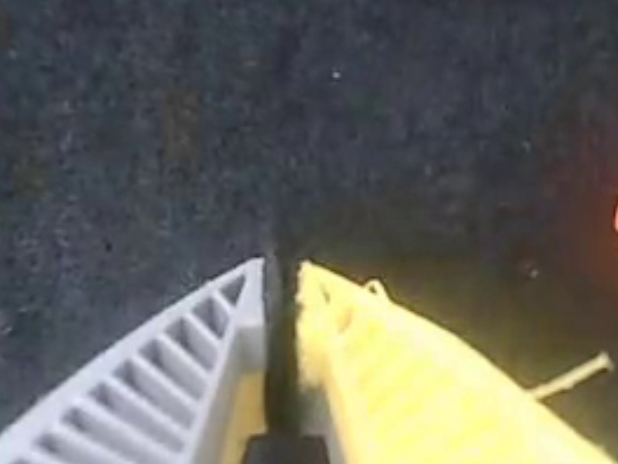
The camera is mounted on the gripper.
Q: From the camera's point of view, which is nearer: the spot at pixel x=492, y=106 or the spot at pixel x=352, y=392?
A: It looks like the spot at pixel x=352, y=392 is nearer.
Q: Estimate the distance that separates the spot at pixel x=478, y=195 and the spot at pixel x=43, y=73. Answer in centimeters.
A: Around 5.8 centimeters, point to point.
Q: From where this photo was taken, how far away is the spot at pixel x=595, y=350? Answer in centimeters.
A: Looks like 13.5 centimeters.
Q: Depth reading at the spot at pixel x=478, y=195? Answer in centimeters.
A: It's about 13.6 centimeters away.
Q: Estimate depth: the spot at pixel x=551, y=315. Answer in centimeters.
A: About 13.6 centimeters.
